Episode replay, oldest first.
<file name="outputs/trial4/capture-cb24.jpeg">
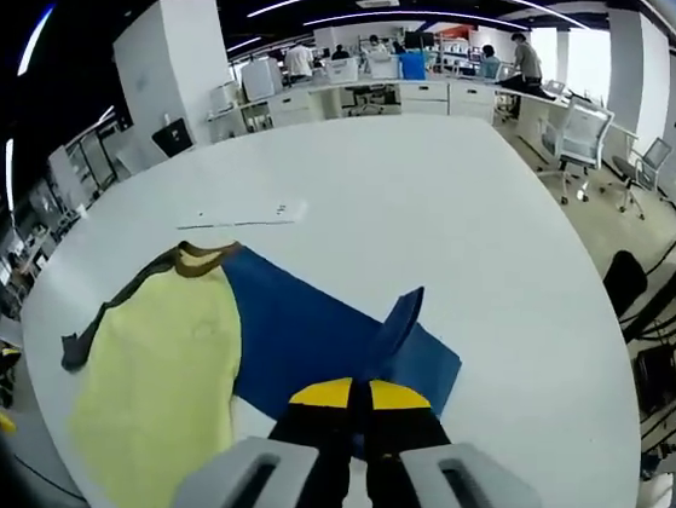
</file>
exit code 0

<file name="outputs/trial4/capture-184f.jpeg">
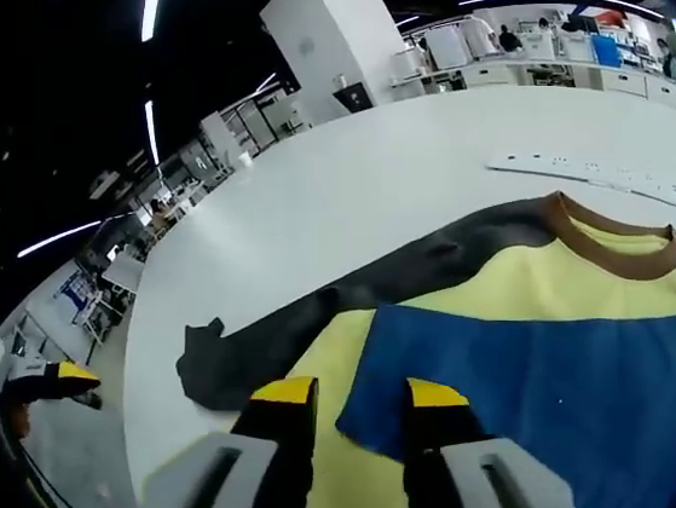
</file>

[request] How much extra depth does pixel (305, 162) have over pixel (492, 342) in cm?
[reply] Around 55 cm
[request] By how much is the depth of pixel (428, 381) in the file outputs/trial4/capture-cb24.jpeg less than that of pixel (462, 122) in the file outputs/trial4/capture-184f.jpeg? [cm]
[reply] 26 cm
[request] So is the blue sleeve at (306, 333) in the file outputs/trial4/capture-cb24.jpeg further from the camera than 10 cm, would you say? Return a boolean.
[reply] True
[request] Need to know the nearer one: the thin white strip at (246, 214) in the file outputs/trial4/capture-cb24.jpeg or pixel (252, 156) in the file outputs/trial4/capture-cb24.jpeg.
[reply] The thin white strip at (246, 214) in the file outputs/trial4/capture-cb24.jpeg
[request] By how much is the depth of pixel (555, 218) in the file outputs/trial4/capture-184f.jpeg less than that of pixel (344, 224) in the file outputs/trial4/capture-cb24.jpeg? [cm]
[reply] 22 cm
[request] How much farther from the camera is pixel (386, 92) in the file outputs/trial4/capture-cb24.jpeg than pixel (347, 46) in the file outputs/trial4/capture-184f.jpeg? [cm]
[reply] 181 cm
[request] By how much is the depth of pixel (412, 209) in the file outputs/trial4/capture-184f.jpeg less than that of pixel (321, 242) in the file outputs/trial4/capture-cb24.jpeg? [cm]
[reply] 8 cm
